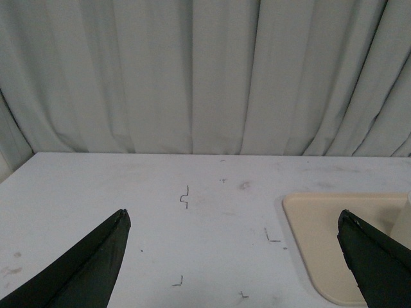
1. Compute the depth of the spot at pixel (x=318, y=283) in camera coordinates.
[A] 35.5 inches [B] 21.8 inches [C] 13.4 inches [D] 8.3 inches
C
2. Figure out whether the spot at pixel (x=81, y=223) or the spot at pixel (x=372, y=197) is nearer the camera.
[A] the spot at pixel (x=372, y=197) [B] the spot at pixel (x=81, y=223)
B
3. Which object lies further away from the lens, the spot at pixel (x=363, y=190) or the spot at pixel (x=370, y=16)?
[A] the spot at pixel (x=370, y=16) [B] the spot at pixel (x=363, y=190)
B
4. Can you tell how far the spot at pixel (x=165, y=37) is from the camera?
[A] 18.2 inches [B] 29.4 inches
A
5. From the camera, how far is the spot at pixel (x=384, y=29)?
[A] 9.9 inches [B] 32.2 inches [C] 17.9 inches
C
